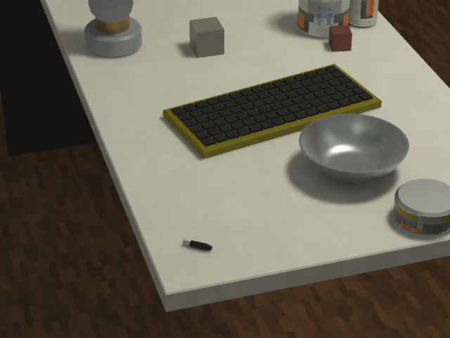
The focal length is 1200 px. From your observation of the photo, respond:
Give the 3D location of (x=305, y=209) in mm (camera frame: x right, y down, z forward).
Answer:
(106, 53, 1588)

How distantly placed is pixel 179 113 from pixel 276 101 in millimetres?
147

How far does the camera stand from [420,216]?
152.4 centimetres

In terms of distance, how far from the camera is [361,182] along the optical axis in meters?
1.613

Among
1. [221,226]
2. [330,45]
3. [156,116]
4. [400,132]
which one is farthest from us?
[330,45]

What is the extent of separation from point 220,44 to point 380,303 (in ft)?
3.792

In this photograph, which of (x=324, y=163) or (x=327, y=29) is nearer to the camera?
(x=324, y=163)

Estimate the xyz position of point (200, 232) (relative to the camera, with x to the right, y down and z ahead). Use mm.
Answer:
(-31, 82, 1546)

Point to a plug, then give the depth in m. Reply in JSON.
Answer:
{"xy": [197, 245], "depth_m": 1.512}

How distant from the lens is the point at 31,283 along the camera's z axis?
2954 millimetres

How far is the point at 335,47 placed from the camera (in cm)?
194.8

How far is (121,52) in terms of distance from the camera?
192.8cm

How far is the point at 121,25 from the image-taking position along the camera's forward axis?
6.321 ft

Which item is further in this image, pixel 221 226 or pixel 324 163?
pixel 324 163

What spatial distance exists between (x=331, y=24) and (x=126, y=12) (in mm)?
339

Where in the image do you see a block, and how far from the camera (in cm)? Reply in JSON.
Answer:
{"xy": [207, 36], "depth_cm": 191.9}

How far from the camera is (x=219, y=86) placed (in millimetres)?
1859

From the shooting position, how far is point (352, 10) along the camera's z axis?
2007 millimetres

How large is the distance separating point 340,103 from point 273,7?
367 millimetres
